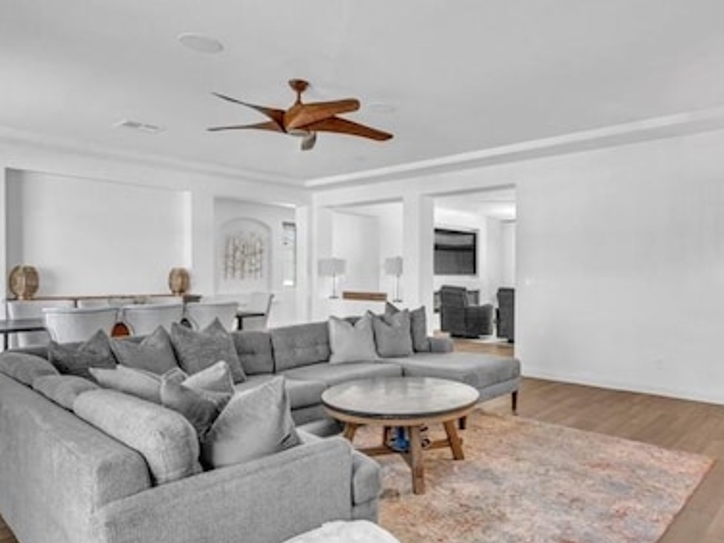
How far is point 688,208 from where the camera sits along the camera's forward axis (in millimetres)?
4870

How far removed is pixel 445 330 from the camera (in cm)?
1010

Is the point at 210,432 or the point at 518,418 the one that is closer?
the point at 210,432

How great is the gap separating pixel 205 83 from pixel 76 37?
933mm

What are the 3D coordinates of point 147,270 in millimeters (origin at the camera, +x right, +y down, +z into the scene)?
(-2874, -14, 8035)

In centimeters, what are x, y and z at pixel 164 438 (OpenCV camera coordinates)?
(-61, 53, 185)

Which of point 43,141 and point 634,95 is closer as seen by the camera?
point 634,95

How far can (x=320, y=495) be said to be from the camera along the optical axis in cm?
212

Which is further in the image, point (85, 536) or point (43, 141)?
point (43, 141)

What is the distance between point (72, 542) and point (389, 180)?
685 centimetres

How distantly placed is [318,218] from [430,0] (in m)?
6.83

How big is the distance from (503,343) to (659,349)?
13.4 ft

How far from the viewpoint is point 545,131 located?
17.7 feet

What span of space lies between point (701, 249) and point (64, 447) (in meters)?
5.16

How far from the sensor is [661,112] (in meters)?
4.53

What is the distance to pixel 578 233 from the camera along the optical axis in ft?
19.1

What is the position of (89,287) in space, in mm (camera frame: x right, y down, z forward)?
(-3388, 209, 7553)

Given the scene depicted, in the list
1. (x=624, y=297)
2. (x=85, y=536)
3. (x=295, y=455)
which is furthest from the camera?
(x=624, y=297)

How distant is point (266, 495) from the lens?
1.96 m

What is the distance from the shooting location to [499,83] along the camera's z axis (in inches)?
163

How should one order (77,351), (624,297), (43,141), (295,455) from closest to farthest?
(295,455)
(77,351)
(624,297)
(43,141)

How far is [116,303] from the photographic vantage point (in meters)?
7.49

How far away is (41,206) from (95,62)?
3.58m
